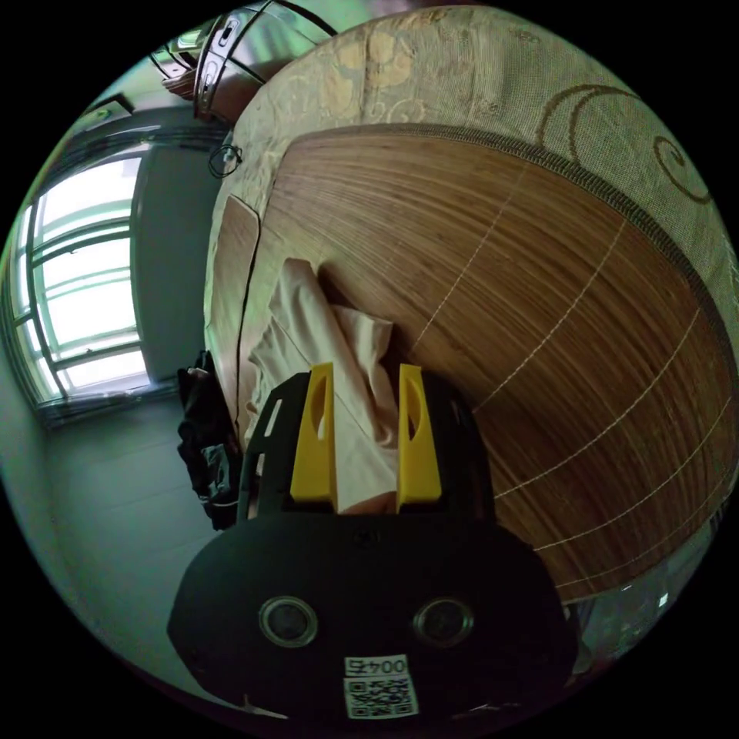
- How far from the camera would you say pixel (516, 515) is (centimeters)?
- The depth of pixel (516, 515) is 11.0 centimeters.
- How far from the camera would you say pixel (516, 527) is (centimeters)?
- The depth of pixel (516, 527) is 11.0 centimeters.
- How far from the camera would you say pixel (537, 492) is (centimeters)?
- The depth of pixel (537, 492) is 9.9 centimeters.
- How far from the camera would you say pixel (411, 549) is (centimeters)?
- The depth of pixel (411, 549) is 4.2 centimeters.
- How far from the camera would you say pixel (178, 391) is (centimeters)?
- The depth of pixel (178, 391) is 84.9 centimeters.
